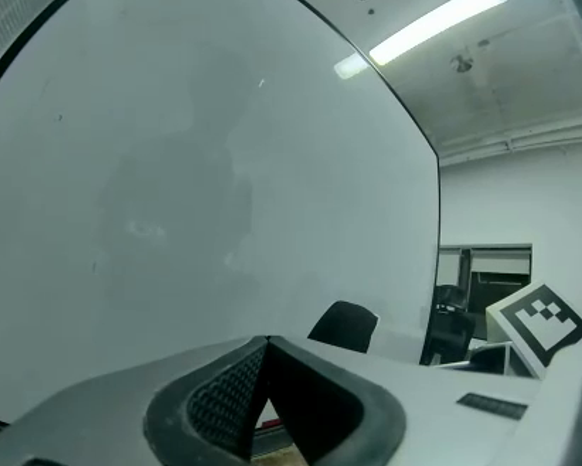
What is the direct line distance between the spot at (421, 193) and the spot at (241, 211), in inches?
~22.6in
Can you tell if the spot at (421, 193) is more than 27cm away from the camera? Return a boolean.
true
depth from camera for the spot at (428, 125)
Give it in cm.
217.6cm from the camera.
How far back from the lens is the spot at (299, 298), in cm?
28.7cm or so.
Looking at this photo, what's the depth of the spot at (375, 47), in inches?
Roughly 51.8in from the viewpoint.
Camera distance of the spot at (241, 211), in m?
Approximately 0.239m.
